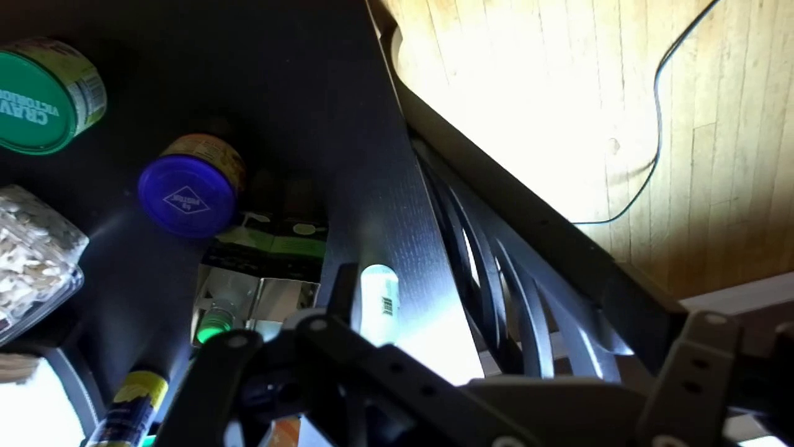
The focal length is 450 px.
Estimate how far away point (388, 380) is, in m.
0.088
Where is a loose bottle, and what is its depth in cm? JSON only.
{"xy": [379, 302], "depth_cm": 57.4}
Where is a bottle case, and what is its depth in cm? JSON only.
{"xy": [273, 248], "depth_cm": 46.1}
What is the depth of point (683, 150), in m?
1.458
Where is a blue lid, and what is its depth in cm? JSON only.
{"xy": [188, 195], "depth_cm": 43.2}
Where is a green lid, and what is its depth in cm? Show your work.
Pixel: (33, 105)
Opposite edges: (38, 64), (38, 154)
Size in pixels = 154 - 64 = 90 px
True size: about 8.0 cm
Distance from the camera = focal length * true size / size in pixels = 450 * 8.0 / 90 = 40.0 cm
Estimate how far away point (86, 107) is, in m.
0.406
